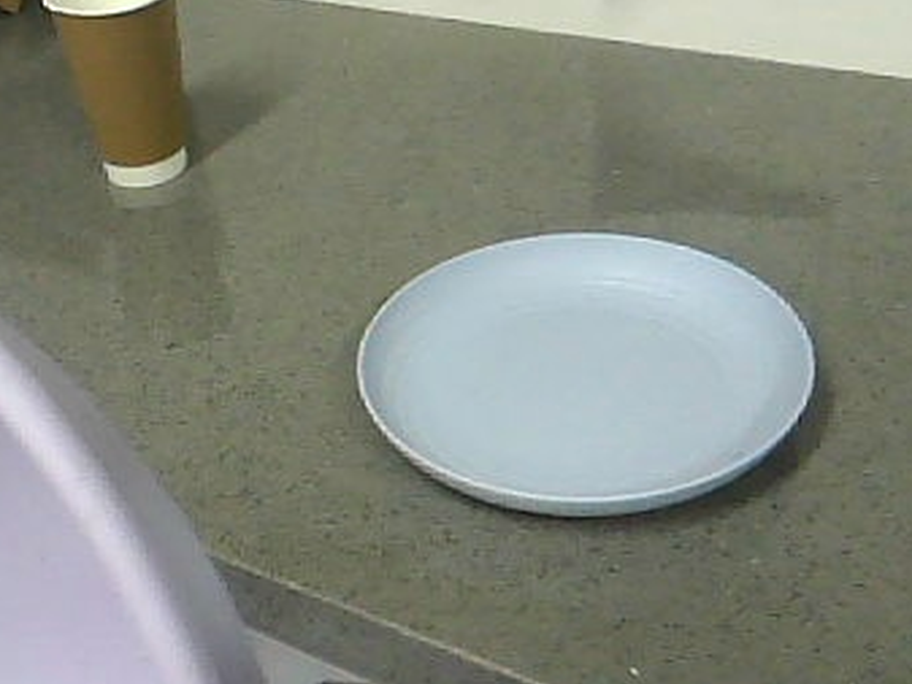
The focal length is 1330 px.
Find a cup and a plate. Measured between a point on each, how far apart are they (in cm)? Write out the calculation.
Cup: at (112, 6), depth ≈ 91.9 cm
Plate: at (545, 371), depth ≈ 71.0 cm
Offset across the image ≈ 36.7 cm
Depth offset = 91.9 - 71.0 = 20.9 cm
Total distance = √(offset across the image² + depth offset²) = √(36.7² + 20.9²) = 42.2 cm
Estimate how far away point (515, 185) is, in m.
0.88
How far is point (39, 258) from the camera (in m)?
0.88
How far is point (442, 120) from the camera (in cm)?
95.9
